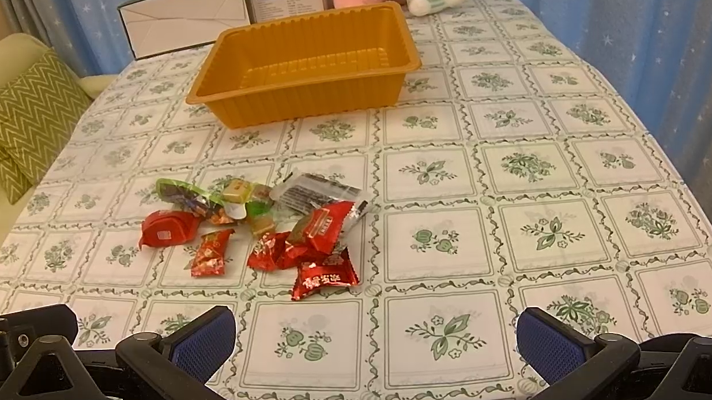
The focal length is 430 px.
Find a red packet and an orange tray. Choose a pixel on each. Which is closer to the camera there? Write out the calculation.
Red packet: pixel (337, 272), depth ~ 32.6 cm
Orange tray: pixel (334, 59), depth ~ 61.0 cm
Comparison: 32.6 < 61.0
Closer to the camera: red packet
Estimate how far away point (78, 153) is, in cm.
52.7
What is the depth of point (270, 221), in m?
0.37
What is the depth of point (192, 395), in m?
0.07
